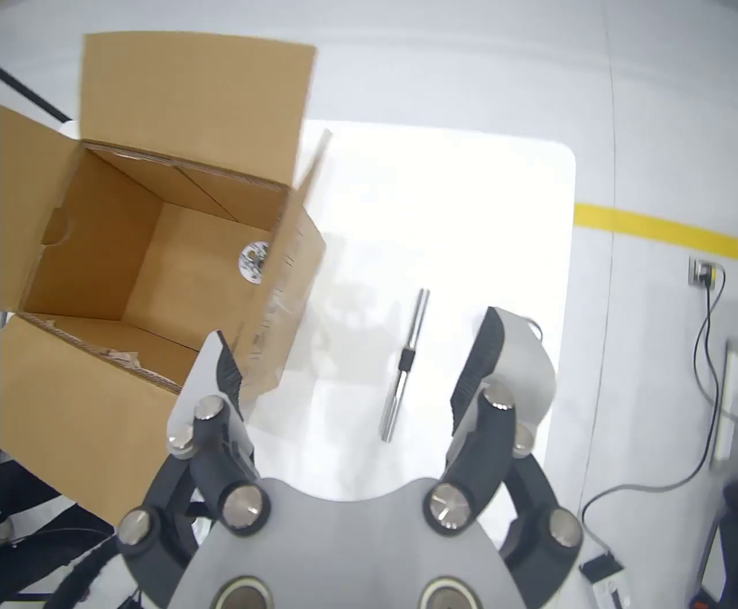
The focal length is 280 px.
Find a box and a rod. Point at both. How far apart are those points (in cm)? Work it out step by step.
Box: at (191, 99), depth ≈ 26.8 cm
Rod: at (404, 375), depth ≈ 40.0 cm
Offset across the image ≈ 39.4 cm
Depth offset = 40.0 − 26.8 = 13.2 cm
Distance = √(offset across the image² + depth offset²) = √(39.4² + 13.2²) = 41.6 cm
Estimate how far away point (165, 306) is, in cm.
44.5
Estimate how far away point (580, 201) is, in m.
1.031
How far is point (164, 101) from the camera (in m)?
0.274
